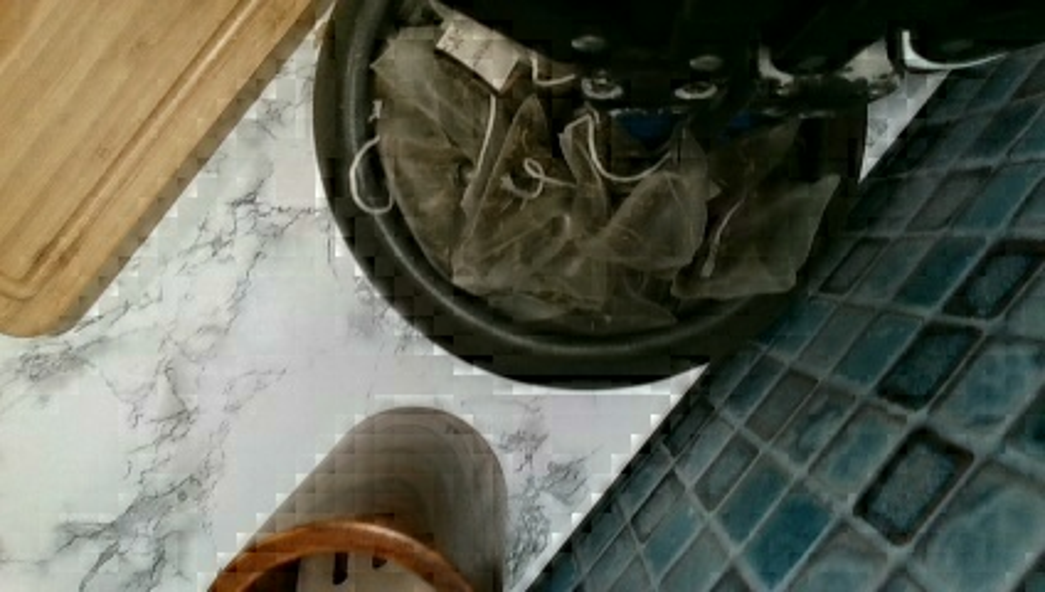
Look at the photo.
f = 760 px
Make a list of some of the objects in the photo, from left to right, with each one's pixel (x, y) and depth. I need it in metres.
1. wooden cutting board: [109, 109]; 0.328 m
2. black round bowl: [383, 245]; 0.211 m
3. tea bag: [432, 124]; 0.204 m
4. tea bag: [521, 230]; 0.207 m
5. tea bag: [629, 307]; 0.213 m
6. tea bag: [745, 161]; 0.212 m
7. tea bag: [770, 233]; 0.200 m

